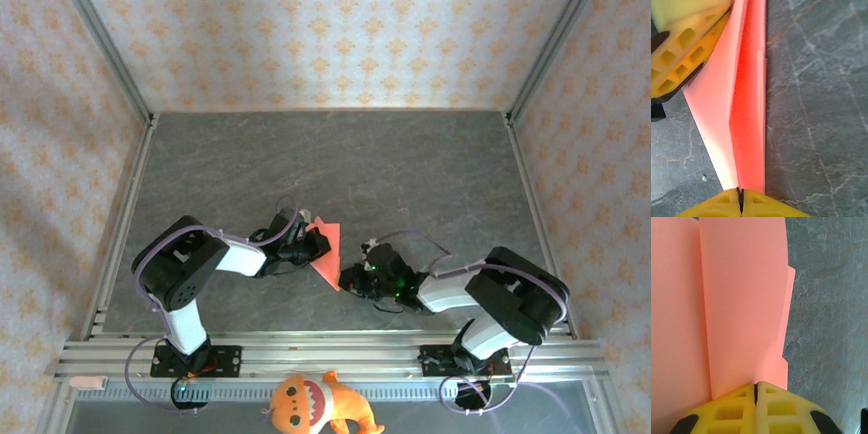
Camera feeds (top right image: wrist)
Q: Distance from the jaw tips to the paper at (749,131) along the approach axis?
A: 1.8 centimeters
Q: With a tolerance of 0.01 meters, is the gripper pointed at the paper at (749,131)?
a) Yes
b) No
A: b)
